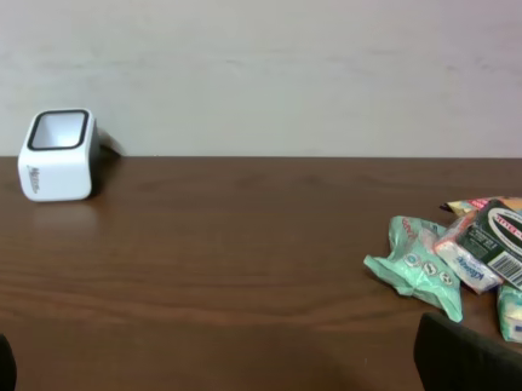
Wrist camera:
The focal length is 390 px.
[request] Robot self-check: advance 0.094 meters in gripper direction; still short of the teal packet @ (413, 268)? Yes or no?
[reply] yes
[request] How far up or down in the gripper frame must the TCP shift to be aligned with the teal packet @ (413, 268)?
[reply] down: 0.107 meters
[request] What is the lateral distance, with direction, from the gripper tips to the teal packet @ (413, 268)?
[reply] right: 0.177 meters
